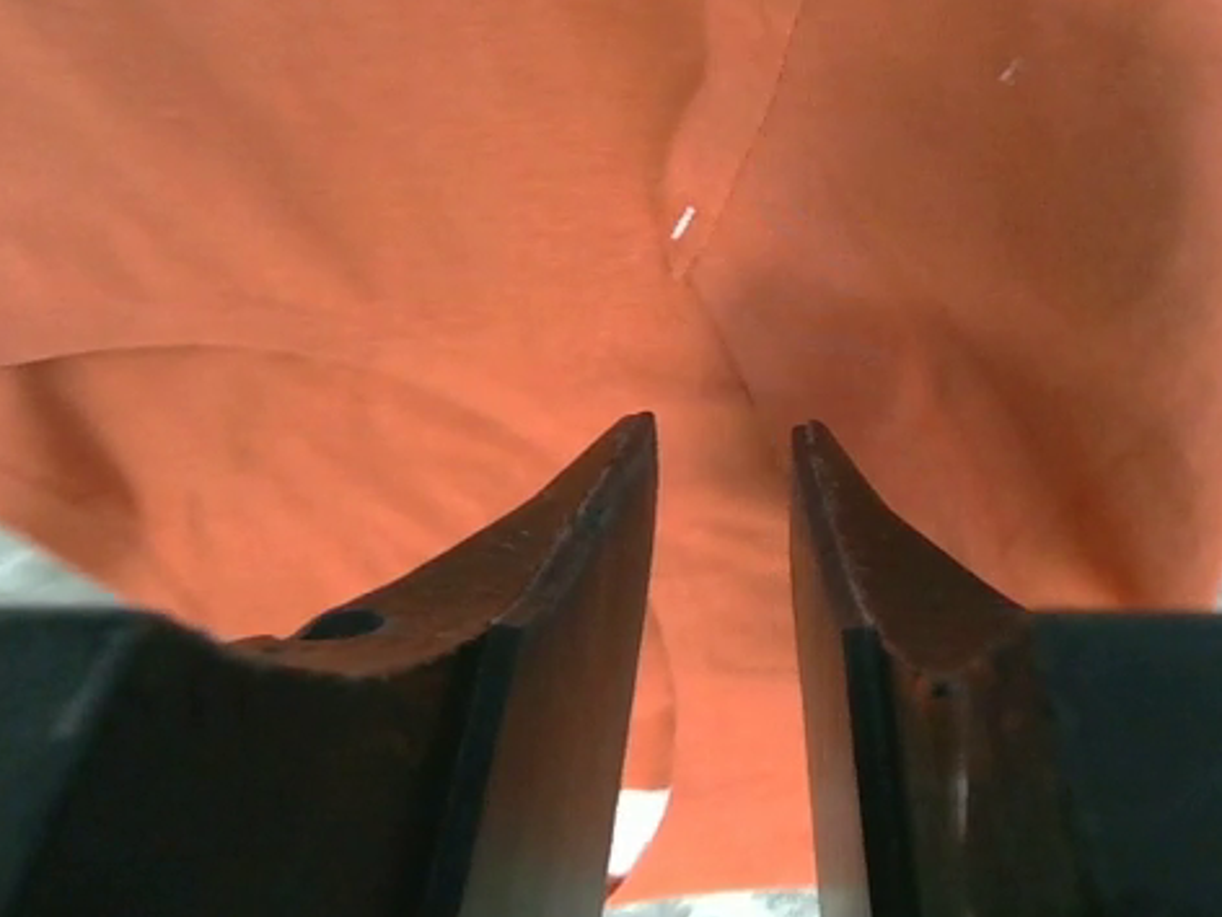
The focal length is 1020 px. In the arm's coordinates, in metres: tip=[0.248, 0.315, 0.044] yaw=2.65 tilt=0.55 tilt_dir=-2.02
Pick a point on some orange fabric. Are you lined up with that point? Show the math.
Orange fabric: pixel (330, 104)
Where the gripper would land: (731, 369)
Error right in the picture ≈ -0.065 m
Error up in the picture ≈ 0.046 m
Picture right, in the arm's axes = (cos(yaw), sin(yaw)) = (cos(2.65), sin(2.65)) = (-0.882, 0.472)
Picture up, in the arm's axes = (-sin(yaw), cos(yaw)) = (-0.472, -0.882)
Move = error right × picture right + error up × picture up = -0.065 × (-0.882, 0.472) + 0.046 × (-0.472, -0.882) = (0.036, -0.071) m
Goal = tip + move = (0.248, 0.315) + (0.036, -0.071) = (0.284, 0.244) m
Distance to move = √(0.036² + (-0.071)²) = 0.080 m
Lined up (within 0.02 m)? 0.080 ≥ 0.02, so no
